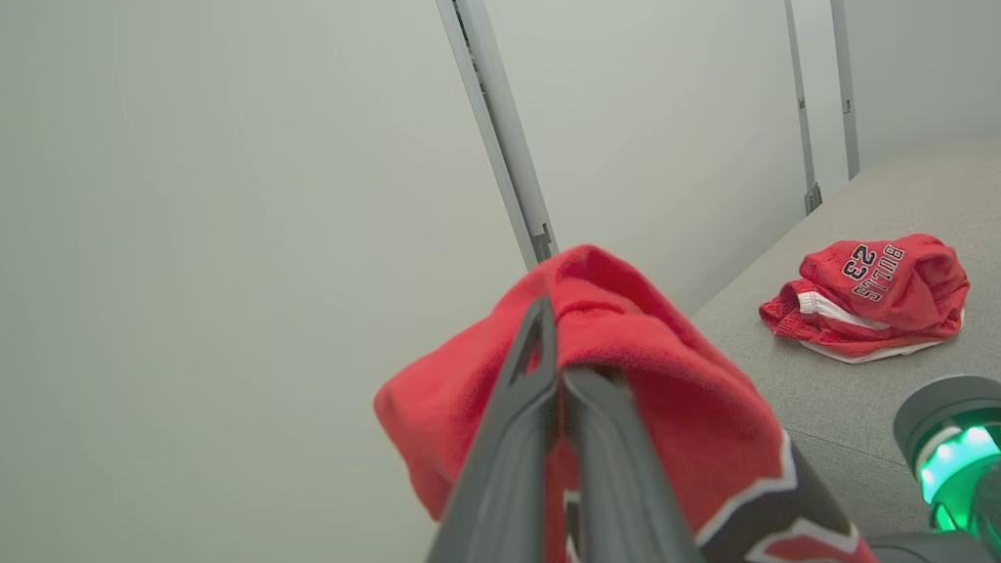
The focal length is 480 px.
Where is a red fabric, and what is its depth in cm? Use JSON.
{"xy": [892, 281], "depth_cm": 44.0}
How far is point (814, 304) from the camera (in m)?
0.493
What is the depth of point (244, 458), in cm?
51.7
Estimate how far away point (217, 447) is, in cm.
49.9
